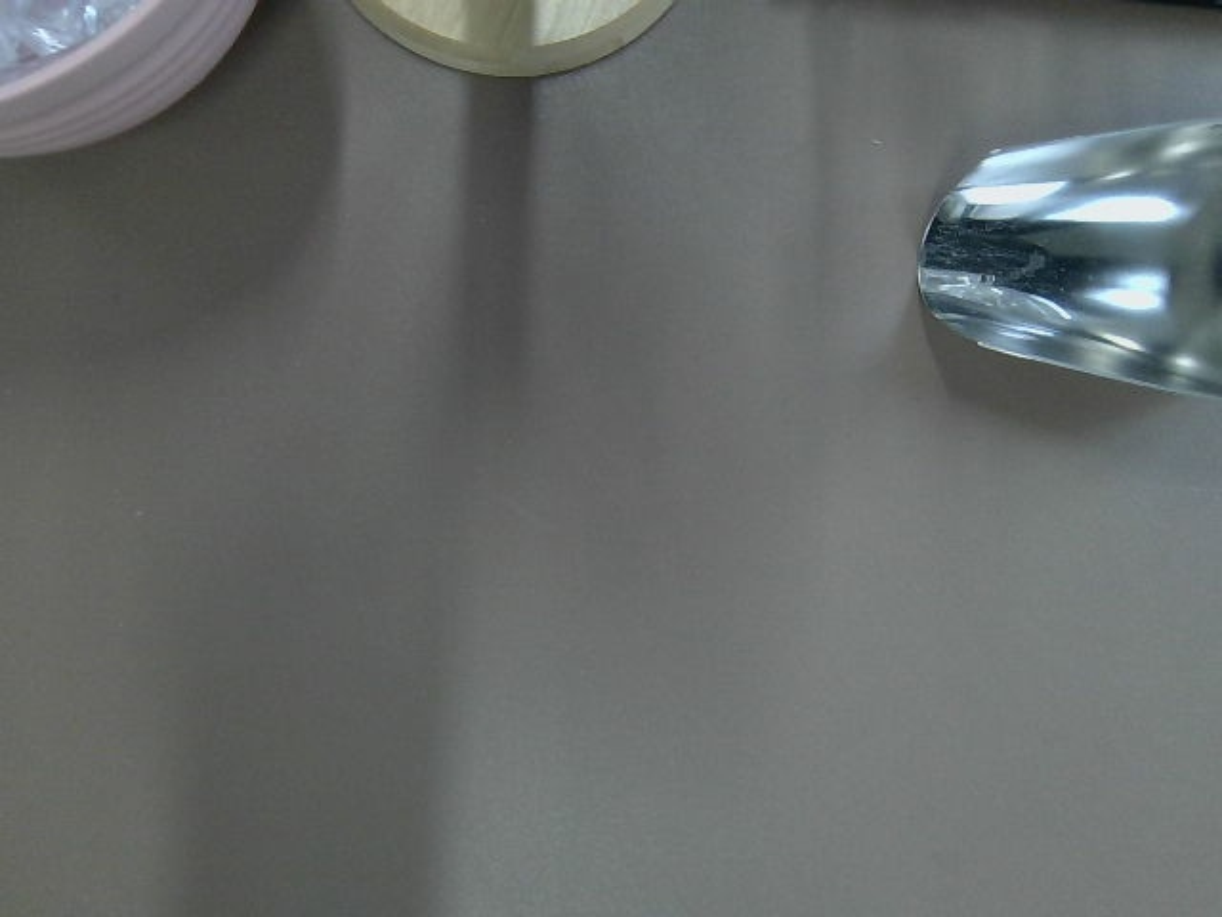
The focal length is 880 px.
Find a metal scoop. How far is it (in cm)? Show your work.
Position in the image: (1089, 268)
Opposite edges: (1070, 138), (1070, 367)
Size in pixels = 367 - 138 = 229 px
True size ≈ 8.0 cm
Distance from the camera = focal length × true size / size in pixels = 880 × 8.0 / 229 = 30.7 cm
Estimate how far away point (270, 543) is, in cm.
30.6
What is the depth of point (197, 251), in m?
0.311
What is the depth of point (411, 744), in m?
0.304
